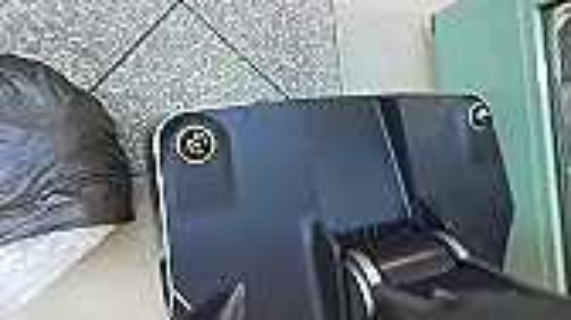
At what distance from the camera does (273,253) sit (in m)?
0.46

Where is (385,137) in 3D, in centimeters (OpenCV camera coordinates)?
(19.2, -4.3, 59.0)

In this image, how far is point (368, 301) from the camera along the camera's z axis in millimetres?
392

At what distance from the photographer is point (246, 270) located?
0.45m

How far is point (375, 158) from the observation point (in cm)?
57.2

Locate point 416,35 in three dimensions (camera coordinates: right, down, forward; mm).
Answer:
(397, -377, 934)

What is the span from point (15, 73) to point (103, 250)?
0.36 meters

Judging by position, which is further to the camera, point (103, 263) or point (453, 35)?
point (453, 35)

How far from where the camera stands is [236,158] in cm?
45.9

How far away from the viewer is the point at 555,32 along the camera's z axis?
0.68m

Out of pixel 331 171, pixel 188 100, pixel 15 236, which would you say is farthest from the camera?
pixel 188 100

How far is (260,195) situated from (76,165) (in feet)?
0.91

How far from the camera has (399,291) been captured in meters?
0.38

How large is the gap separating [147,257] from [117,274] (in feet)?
0.21

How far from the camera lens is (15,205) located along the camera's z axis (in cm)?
38.0

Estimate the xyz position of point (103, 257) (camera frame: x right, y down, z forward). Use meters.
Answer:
(-0.368, 0.196, 0.624)

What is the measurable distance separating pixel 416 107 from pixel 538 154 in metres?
0.35

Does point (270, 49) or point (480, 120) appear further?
point (270, 49)

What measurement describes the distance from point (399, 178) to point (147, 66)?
1.882 ft

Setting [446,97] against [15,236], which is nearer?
[15,236]

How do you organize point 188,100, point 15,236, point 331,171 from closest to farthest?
1. point 15,236
2. point 331,171
3. point 188,100

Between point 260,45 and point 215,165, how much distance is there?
1.413ft

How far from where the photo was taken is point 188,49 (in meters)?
0.70
